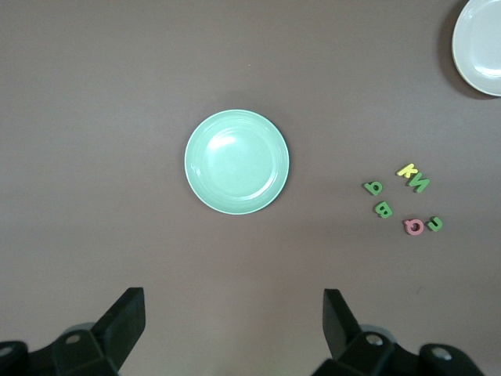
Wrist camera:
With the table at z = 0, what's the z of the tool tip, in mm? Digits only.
450
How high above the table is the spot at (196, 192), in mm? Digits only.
26
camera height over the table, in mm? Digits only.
604
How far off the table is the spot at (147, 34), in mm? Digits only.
0
